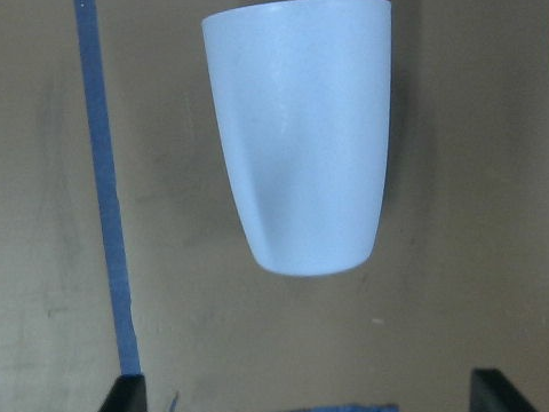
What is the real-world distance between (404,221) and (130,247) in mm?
140

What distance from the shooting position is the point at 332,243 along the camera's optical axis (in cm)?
21.3

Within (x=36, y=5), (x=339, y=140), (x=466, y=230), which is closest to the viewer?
(x=339, y=140)

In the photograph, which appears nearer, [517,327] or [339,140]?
[339,140]

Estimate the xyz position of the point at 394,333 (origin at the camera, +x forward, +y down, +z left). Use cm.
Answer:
(28.1, 6.7, -6.2)

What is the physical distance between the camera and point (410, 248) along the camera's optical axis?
276 mm

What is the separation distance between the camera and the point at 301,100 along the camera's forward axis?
19.6cm

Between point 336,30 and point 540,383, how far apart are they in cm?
22.3

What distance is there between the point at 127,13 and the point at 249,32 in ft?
0.296

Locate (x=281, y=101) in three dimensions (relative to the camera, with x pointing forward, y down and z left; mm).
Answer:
(197, -39, -3)

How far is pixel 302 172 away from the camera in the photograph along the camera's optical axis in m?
0.203

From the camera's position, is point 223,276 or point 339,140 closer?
point 339,140

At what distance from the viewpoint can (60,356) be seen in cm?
26.9

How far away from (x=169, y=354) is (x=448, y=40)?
0.697ft

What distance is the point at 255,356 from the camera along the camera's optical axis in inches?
10.89

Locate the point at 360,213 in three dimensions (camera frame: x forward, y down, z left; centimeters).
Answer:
(21.4, 0.3, -3.5)

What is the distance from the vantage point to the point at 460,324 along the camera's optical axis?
283mm

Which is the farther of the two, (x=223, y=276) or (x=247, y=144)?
(x=223, y=276)

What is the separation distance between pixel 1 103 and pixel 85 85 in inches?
1.62

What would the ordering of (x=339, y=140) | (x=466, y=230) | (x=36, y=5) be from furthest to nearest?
1. (x=466, y=230)
2. (x=36, y=5)
3. (x=339, y=140)

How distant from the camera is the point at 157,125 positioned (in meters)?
0.260

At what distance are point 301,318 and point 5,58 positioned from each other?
0.194m

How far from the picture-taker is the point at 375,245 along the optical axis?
275mm
